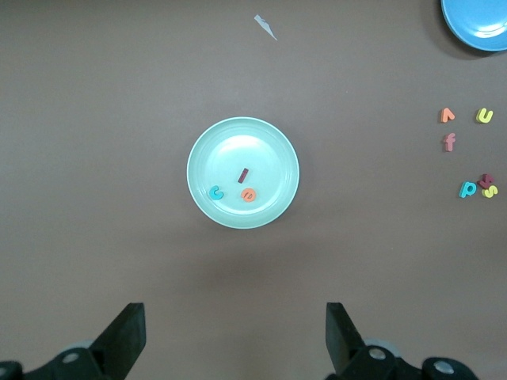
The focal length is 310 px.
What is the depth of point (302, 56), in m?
0.542
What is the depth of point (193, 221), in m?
0.573
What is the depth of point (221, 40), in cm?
53.3
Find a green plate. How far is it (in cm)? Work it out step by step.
Location: (270, 151)
Edges: (203, 133), (282, 212)
Size in pixels = sqrt((282 - 203)^2 + (212 - 133)^2) = 112 px
True size: about 19.9 cm
Depth = focal length * true size / size in pixels = 310 * 19.9 / 112 = 55.1 cm
